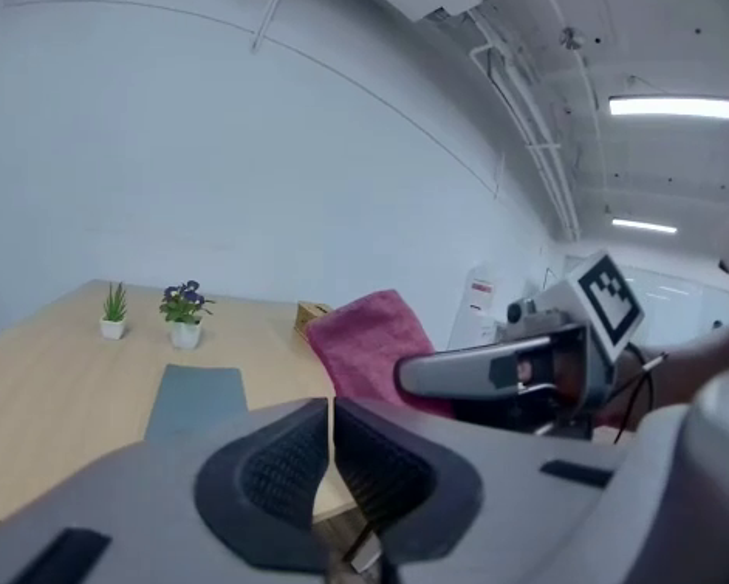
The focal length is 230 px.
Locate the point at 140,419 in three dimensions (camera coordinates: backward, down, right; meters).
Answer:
(-0.223, 0.196, -0.316)

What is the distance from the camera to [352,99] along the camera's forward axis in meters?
1.169

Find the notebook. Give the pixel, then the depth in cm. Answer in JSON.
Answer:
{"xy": [195, 395], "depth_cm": 31.4}

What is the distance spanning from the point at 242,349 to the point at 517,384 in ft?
1.960

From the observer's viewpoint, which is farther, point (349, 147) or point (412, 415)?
point (349, 147)

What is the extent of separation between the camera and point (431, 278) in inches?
74.41

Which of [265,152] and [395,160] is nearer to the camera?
[265,152]

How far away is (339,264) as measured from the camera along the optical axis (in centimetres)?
135.7

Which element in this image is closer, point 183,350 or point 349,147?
point 183,350

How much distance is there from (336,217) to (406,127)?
896 mm

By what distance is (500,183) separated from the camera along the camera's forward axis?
7.802 ft

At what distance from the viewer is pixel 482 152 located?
2084 mm

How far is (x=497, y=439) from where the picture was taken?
6.5cm

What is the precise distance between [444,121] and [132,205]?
2.257 metres

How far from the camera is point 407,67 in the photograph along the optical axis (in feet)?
4.441

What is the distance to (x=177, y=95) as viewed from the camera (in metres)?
0.642

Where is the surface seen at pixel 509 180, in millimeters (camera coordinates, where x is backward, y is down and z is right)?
(-2516, -1315, 1818)

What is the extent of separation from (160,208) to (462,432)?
121.6 centimetres
